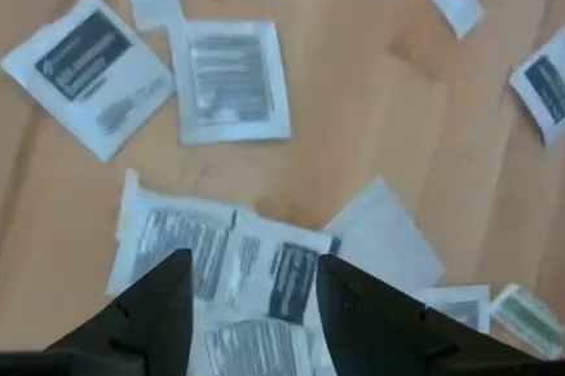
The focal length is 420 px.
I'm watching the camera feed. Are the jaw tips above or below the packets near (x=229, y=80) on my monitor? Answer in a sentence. In the 2D image, the jaw tips are below the packets near (x=229, y=80).
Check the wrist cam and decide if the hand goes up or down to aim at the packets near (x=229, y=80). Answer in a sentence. In the camera picture, the vertical way to aim at the packets near (x=229, y=80) is up.
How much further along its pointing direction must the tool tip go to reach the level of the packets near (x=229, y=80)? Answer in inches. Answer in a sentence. The approach-axis offset between the TCP and the packets near (x=229, y=80) is 4.0 inches.
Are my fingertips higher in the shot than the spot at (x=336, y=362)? Yes.
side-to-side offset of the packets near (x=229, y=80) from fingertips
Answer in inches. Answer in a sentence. In the left-right direction, the packets near (x=229, y=80) is displaced from the claw by 0.3 inches to the left.
